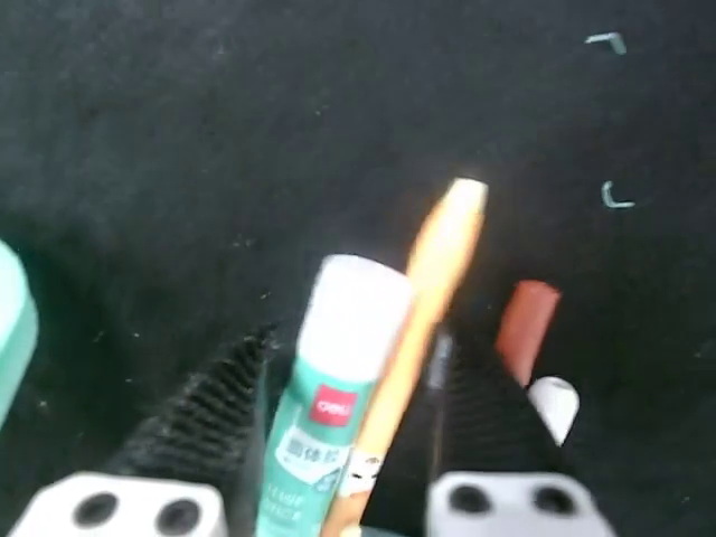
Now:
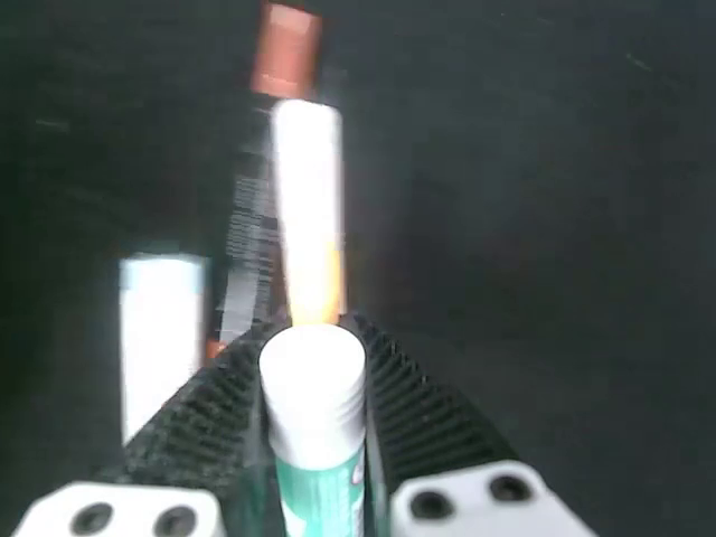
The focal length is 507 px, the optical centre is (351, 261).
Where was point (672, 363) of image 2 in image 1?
out of view
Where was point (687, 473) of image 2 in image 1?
out of view
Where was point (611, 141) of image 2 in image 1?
out of view
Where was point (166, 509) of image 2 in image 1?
on the gripper
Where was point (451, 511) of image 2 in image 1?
on the gripper
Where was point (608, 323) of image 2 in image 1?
out of view
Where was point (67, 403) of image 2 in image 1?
out of view
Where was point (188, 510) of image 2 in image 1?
on the gripper
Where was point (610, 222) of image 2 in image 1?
out of view
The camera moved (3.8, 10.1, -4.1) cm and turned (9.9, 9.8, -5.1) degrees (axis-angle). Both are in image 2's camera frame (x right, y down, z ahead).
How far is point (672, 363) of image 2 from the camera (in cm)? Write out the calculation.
Same point in image 1: out of view, so can't triangulate
Depth by eye ~ 18.3 cm
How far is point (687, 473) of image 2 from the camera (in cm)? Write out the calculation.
Same point in image 1: out of view, so can't triangulate
Depth by eye ~ 18.9 cm
